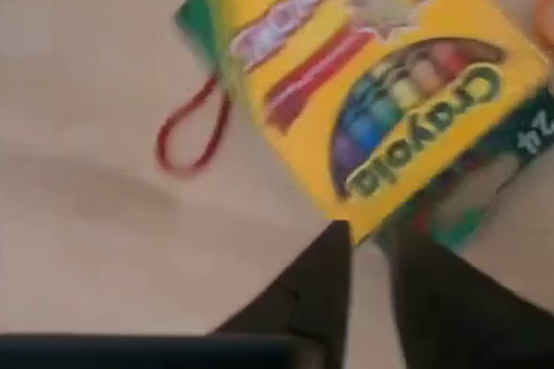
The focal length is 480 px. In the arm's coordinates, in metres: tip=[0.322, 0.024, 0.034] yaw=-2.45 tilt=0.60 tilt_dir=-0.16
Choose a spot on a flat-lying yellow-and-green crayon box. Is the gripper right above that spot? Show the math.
Flat-lying yellow-and-green crayon box: pixel (379, 67)
Spot straight below the gripper: (427, 226)
Offset right in the picture ≈ -0.005 m
Offset up in the picture ≈ 0.043 m
Picture right, in the arm's axes = (cos(yaw), sin(yaw)) = (cos(-2.45), sin(-2.45)) = (-0.770, -0.638)
Picture up, in the arm's axes = (-sin(yaw), cos(yaw)) = (0.638, -0.770)
Move = offset right × picture right + offset up × picture up = -0.005 × (-0.770, -0.638) + 0.043 × (0.638, -0.770) = (0.031, -0.030) m
Target = tip + move = (0.322, 0.024) + (0.031, -0.030) = (0.353, -0.006) m
Distance to move = √(0.031² + (-0.030)²) = 0.043 m
Lined up (within 0.02 m)? 0.043 ≥ 0.02, so no
